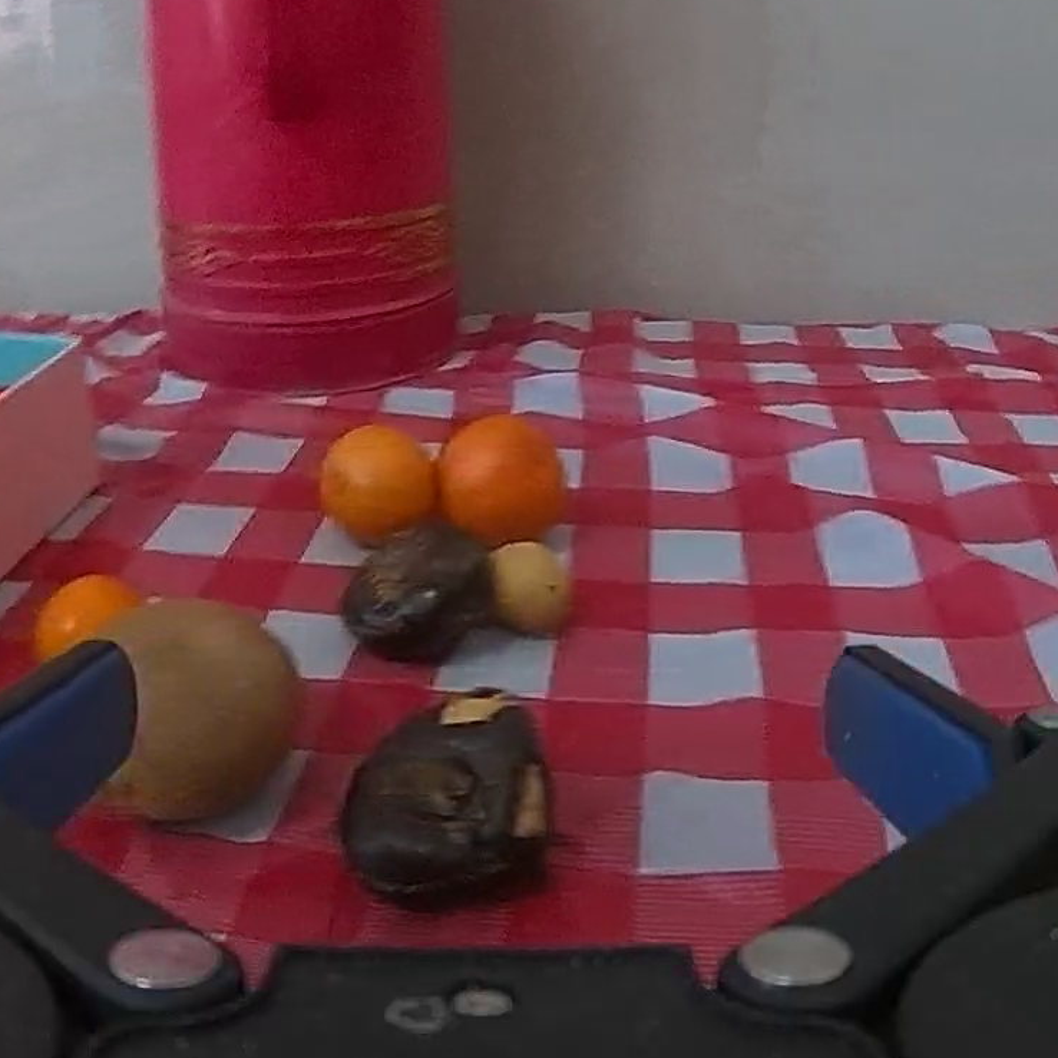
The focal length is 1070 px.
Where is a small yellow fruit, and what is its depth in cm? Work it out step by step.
Pixel: (529, 577)
Opposite edges: (528, 540), (535, 635)
Apparent size = √((535 - 528)² + (635 - 540)²) = 95 px
True size ≈ 2.4 cm
Depth = focal length · true size / apparent size = 1070 · 2.4 / 95 = 27.0 cm
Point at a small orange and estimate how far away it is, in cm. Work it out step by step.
Pixel: (498, 466)
Opposite edges: (440, 492), (562, 467)
Apparent size = √((562 - 440)² + (492 - 467)²) = 125 px
True size ≈ 3.6 cm
Depth = focal length · true size / apparent size = 1070 · 3.6 / 125 = 30.8 cm
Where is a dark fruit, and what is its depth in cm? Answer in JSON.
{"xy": [450, 803], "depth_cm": 18.2}
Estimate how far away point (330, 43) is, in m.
0.391
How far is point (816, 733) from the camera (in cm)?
22.8
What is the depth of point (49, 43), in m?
0.547
